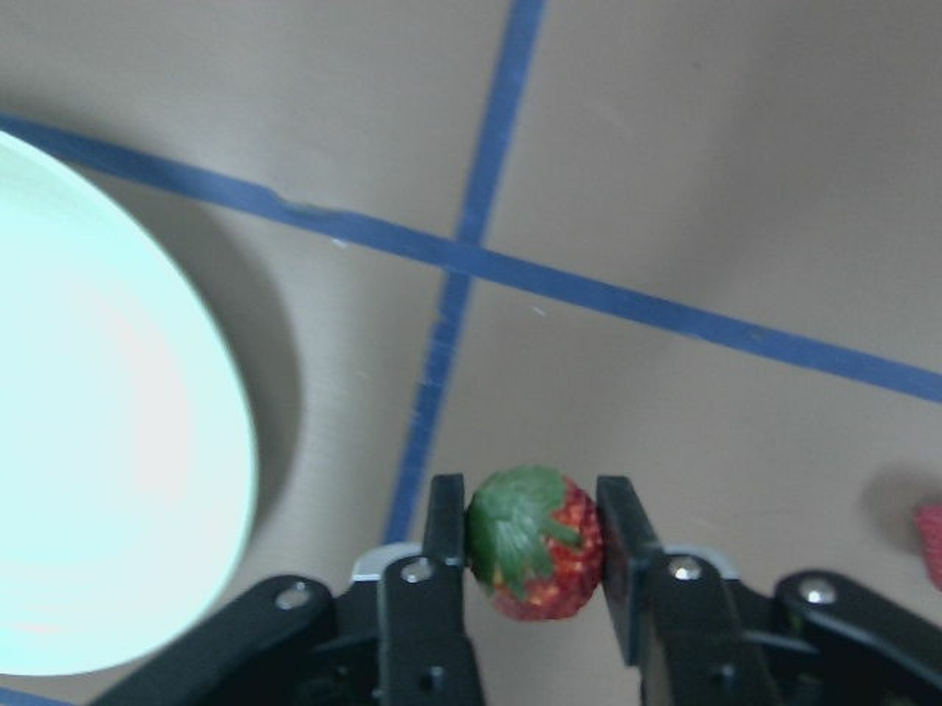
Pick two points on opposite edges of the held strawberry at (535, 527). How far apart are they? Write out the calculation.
True span ≈ 3.1 cm
Edge pixels: (535, 465), (535, 619)
Span in the image = 619 − 465 = 154 px
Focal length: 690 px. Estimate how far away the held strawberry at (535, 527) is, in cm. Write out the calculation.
Distance from the camera = focal length × true span / span in the image = 690 × 3.1 / 154 = 13.9 cm
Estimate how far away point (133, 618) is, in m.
0.249
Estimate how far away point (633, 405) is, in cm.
22.5
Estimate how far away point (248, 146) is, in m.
0.200
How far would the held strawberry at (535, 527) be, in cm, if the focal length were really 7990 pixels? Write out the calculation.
Distance from the camera = focal length × true span / span in the image = 7990 × 3.1 / 154 = 160.8 cm
